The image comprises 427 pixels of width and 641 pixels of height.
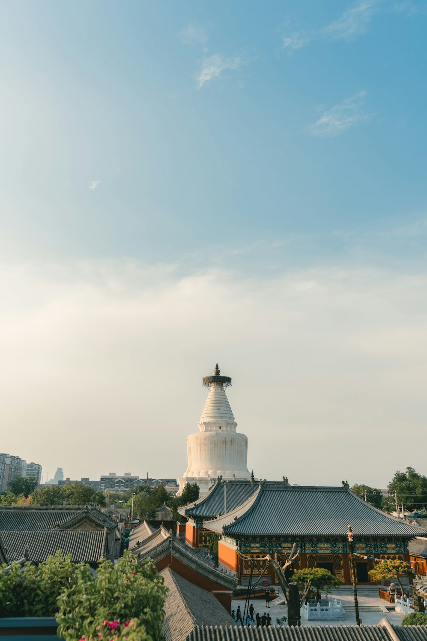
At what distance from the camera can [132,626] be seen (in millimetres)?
7502

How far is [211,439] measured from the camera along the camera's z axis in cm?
7096

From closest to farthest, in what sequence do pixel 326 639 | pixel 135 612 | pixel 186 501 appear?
1. pixel 135 612
2. pixel 326 639
3. pixel 186 501

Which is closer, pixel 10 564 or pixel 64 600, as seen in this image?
pixel 64 600

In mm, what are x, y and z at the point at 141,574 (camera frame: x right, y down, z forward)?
(-1462, 5197, 9880)

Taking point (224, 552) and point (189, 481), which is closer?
point (224, 552)

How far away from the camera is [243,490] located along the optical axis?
49211 mm

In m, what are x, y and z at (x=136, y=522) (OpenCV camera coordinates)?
(-12.33, 32.78, 78.18)

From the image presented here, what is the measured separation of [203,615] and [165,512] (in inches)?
2406

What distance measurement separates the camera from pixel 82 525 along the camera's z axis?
38.6 meters

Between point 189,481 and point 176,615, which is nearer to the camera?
point 176,615

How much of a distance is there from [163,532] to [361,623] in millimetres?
11814

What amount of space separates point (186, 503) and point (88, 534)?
1239 inches

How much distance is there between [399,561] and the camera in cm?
3144

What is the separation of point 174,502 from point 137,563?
181ft

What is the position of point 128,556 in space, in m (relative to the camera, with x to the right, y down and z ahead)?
(-1.84, 5.17, 10.57)

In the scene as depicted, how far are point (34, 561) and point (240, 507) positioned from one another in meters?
15.8

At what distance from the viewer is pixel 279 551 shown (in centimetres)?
3318

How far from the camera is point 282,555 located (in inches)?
1305

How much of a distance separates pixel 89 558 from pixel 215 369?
4940 centimetres

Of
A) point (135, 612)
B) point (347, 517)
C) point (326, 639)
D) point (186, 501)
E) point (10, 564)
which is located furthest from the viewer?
point (186, 501)

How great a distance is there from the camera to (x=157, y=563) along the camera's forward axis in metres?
21.8

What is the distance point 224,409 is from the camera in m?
74.1
